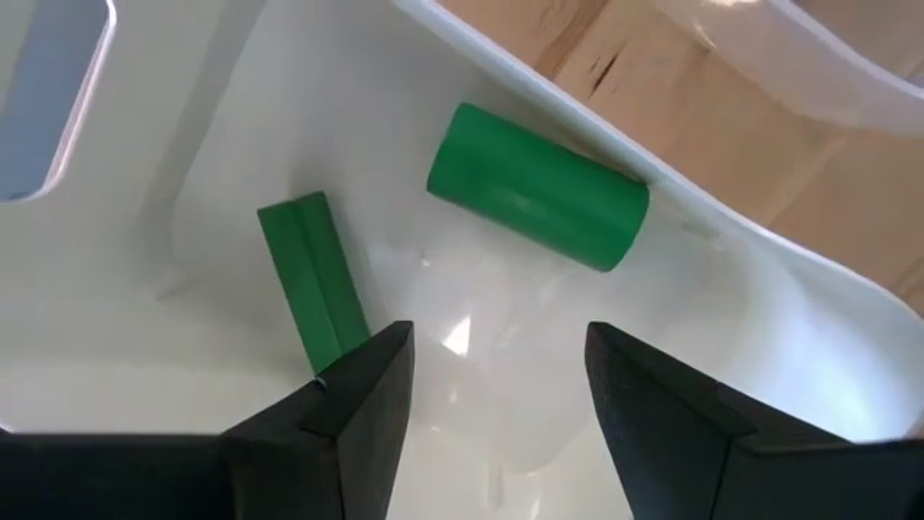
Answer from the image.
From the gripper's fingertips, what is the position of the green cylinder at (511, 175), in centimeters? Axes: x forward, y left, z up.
2.5, -0.3, 4.5

